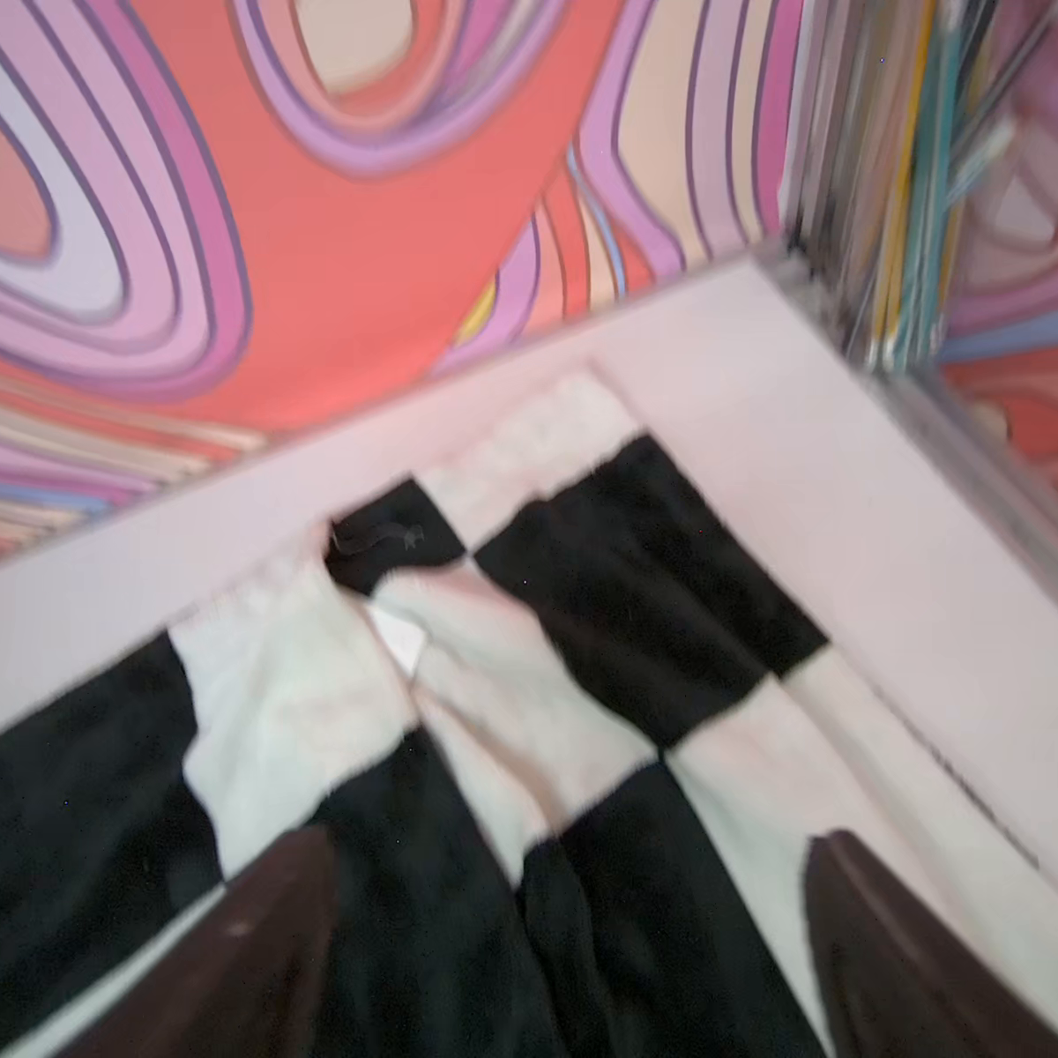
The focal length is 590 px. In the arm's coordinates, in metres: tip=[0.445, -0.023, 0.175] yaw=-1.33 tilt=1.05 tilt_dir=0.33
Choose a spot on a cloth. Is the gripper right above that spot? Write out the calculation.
Cloth: at (645, 828)
Where the gripper would land: (657, 915)
Gap right in the picture ≈ -0.003 m
Gap up in the picture ≈ 0.029 m
Picture right, in the arm's axes = (cos(yaw), sin(yaw)) = (cos(-1.33), sin(-1.33)) = (0.238, -0.971)
Picture up, in the arm's axes = (-sin(yaw), cos(yaw)) = (0.971, 0.238)
Move = gap right × picture right + gap up × picture up = -0.003 × (0.238, -0.971) + 0.029 × (0.971, 0.238) = (0.027, 0.010) m
Target = tip + move = (0.445, -0.023) + (0.027, 0.010) = (0.472, -0.013) m
Length of the move = √(0.027² + 0.010²) = 0.029 m
Lined up (within 0.02 m)? 0.029 ≥ 0.02, so no
